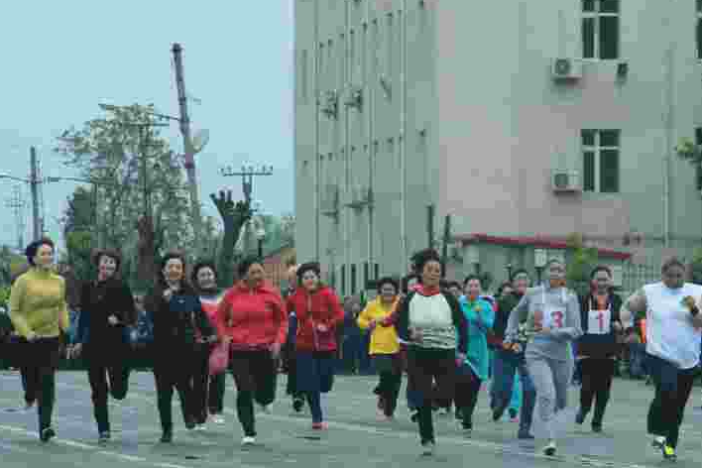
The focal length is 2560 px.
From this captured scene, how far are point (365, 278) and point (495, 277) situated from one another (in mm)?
10841

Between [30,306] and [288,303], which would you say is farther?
[288,303]

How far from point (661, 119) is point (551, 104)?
3038 mm

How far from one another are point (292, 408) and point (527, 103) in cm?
3543

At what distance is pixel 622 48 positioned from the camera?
65657mm

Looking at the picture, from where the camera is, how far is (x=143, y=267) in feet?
215

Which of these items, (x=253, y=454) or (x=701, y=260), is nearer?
(x=253, y=454)

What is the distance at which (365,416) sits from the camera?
1124 inches

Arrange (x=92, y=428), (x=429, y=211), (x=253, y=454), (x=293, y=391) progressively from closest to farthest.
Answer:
(x=253, y=454) < (x=92, y=428) < (x=293, y=391) < (x=429, y=211)

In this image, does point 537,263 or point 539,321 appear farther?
point 537,263

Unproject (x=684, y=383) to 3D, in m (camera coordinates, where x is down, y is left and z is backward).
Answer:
(1.21, -2.71, -20.74)

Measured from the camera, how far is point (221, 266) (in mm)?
61364

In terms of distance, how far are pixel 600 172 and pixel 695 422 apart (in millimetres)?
38101

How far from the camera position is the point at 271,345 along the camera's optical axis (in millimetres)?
22518

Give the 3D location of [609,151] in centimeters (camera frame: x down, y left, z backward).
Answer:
(-214, -668, -6619)

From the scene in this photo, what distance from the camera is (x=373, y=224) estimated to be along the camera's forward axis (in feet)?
240

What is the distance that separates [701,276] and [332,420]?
40.4 m

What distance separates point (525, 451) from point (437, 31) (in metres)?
44.1

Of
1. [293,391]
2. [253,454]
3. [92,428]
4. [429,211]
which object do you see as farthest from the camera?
[429,211]

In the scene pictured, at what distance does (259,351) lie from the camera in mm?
22550

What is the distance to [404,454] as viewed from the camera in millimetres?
20676

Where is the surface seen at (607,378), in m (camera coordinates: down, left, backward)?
(1.43, -2.54, -25.32)

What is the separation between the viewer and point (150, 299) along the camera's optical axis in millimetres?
22525
